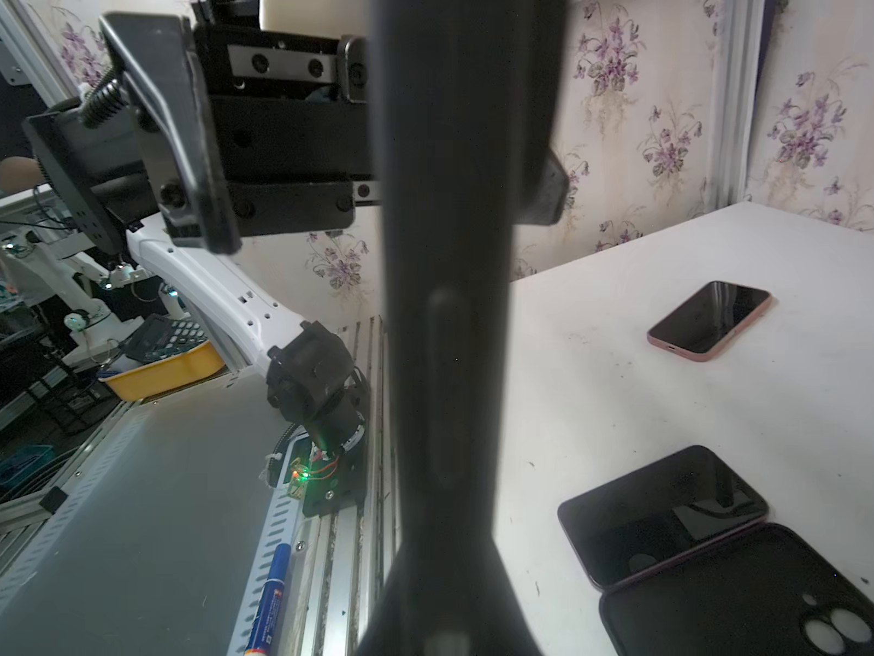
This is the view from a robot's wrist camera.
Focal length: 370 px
Input: With the wrist camera held in place, toward which side should the black case at (725, 604) be moved to centre it horizontally in the image?
Output: left
Input: Which 3D move takes the dark phone at (633, 525) to the black case at (725, 604), stated as camera left/right, up/down and forward/back distances? Roughly is fine.
Output: right: 1 inch, down: 1 inch, back: 2 inches
